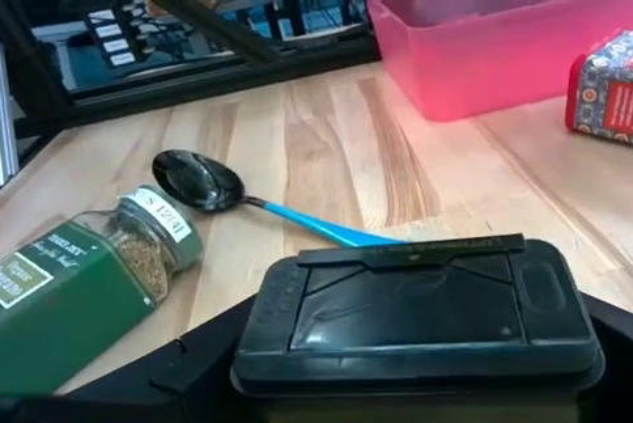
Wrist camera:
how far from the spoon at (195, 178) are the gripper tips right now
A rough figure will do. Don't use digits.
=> one hundred ninety-four millimetres
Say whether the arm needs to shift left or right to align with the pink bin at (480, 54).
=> right
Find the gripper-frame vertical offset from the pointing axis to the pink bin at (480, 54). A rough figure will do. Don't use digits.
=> up by sixty-seven millimetres
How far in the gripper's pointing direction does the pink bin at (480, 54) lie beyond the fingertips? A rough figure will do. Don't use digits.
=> two hundred five millimetres
